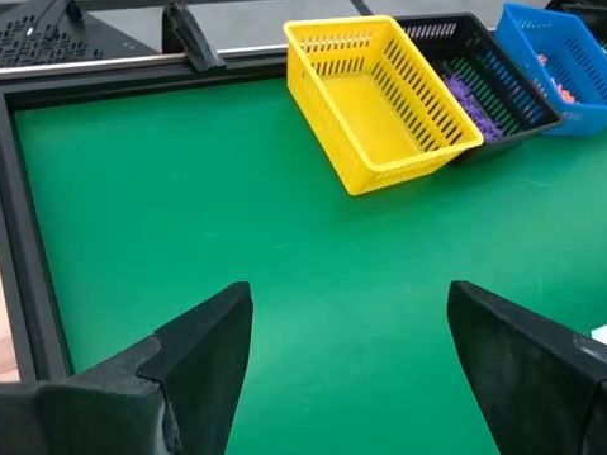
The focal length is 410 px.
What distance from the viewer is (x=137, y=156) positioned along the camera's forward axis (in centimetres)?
29.3

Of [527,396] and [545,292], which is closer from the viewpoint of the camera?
[527,396]

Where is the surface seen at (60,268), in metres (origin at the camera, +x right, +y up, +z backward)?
(-0.143, -0.024, -0.242)

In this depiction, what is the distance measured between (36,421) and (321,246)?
0.263 metres

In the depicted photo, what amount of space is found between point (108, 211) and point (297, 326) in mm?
143

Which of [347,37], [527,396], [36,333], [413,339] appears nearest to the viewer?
[527,396]

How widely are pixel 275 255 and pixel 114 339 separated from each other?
0.111 meters

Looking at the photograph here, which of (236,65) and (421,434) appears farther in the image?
(236,65)

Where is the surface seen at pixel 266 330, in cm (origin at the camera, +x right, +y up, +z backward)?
(-2.3, -6.4, -25.7)

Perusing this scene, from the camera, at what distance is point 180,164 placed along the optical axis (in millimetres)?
299

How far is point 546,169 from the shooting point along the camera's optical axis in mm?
410

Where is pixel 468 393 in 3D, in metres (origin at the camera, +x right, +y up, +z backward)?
(0.111, -0.112, -0.271)

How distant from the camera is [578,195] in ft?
1.324

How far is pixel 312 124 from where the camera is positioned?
340mm

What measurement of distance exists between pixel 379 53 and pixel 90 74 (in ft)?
0.795

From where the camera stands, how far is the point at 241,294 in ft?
0.316

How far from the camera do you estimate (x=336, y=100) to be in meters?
0.367

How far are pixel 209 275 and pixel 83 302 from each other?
0.073m

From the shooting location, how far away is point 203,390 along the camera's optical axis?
0.235ft

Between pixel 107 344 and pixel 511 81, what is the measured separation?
404 millimetres

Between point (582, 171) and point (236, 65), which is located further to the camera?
point (582, 171)

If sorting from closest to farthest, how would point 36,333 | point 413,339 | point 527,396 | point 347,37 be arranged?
point 527,396 → point 36,333 → point 413,339 → point 347,37

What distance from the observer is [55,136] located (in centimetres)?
28.3
